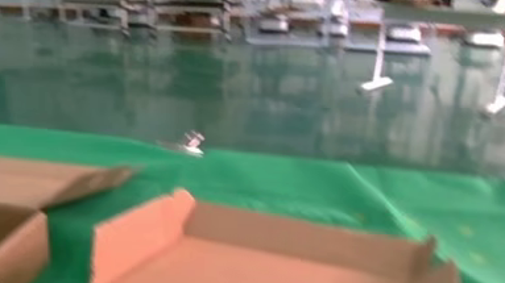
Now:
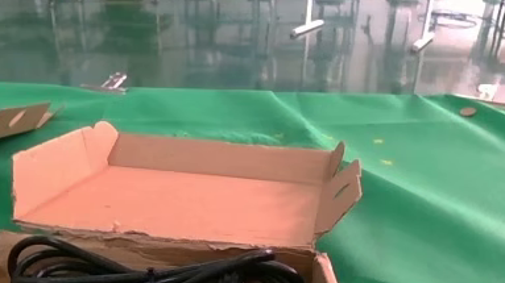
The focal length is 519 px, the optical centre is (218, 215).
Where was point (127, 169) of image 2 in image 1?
[203, 241]
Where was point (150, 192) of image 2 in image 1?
[228, 273]
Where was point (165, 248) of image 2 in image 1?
out of view
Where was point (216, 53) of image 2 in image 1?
[280, 102]
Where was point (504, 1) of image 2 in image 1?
out of view
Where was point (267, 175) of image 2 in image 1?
[349, 263]
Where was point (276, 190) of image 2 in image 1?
[359, 282]
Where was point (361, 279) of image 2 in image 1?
out of view
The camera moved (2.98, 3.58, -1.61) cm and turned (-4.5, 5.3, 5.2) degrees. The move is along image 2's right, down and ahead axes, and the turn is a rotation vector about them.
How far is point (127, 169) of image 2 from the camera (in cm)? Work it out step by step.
Same point in image 1: (203, 241)
Lens distortion: small
Without the rotation = (203, 241) rotated by (4.5, -5.3, -5.2) degrees = (155, 204)
Shift in y = 204 - 169 = 35 px
Pixels from centre = 204 - 215 = -11 px
Depth = (focal length × move down - pixels from centre × move ahead) / shift = (519 × 3.58 - (-11) × (-1.61)) / 35 = (1858.02 - 17.71) / 35 = 1840.31 / 35 = 52.6 cm
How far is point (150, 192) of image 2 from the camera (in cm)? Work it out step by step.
Same point in image 1: (228, 273)
Lens distortion: small
Without the rotation = (228, 273) rotated by (4.5, -5.3, -5.2) degrees = (183, 233)
Shift in y = 233 - 192 = 41 px
Pixels from centre = 233 - 215 = 18 px
Depth = (focal length × move down - pixels from centre × move ahead) / shift = (519 × 3.58 - 18 × (-1.61)) / 41 = (1858.02 - (-28.98)) / 41 = 1887 / 41 = 46.0 cm
